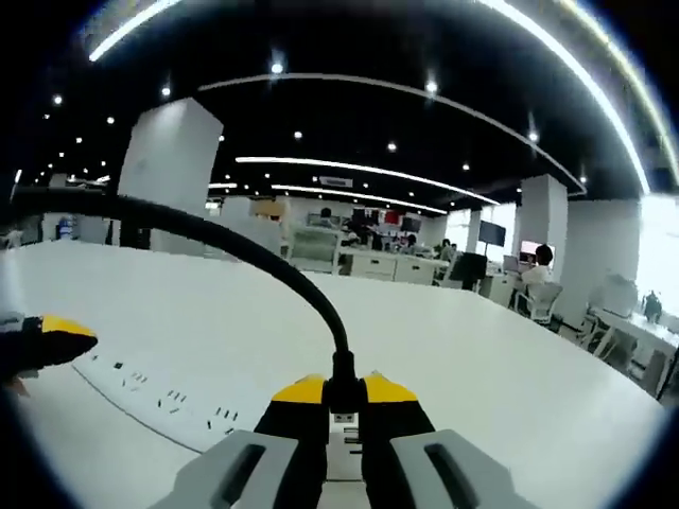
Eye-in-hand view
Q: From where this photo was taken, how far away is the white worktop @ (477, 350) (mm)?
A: Its depth is about 283 millimeters.
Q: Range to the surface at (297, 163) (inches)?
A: Approximately 187.4 inches.
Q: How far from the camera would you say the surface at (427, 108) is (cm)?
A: It's about 250.3 centimeters away.
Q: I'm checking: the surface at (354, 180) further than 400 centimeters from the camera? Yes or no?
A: Yes.
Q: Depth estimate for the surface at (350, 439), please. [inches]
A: About 4.8 inches from the camera.
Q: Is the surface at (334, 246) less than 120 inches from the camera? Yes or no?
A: Yes.
